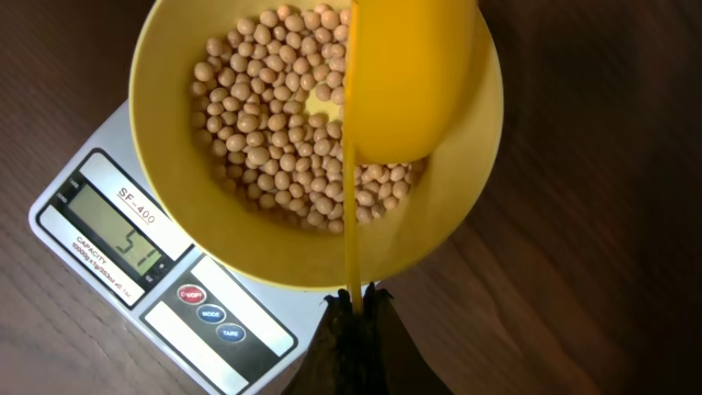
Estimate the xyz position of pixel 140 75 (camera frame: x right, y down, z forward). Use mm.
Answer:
(-65, -38, 111)

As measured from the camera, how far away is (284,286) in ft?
0.387

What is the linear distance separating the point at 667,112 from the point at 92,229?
1.052 ft

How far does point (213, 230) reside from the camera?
0.406 ft

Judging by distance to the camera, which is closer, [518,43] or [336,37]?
[336,37]

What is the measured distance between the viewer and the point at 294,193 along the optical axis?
0.149 meters

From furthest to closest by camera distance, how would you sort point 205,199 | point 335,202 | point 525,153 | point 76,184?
point 525,153
point 76,184
point 335,202
point 205,199

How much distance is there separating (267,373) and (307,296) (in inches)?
1.95

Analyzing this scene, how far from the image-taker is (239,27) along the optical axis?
5.35 inches

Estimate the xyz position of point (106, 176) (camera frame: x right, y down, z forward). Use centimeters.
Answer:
(-11.9, -1.0, 17.4)

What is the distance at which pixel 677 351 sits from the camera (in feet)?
0.710

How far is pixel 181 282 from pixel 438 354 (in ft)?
0.495

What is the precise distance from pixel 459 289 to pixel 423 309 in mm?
24

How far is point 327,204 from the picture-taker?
0.150 metres

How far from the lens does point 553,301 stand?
210 mm

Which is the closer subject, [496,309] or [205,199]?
[205,199]

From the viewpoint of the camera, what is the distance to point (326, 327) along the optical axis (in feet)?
0.245
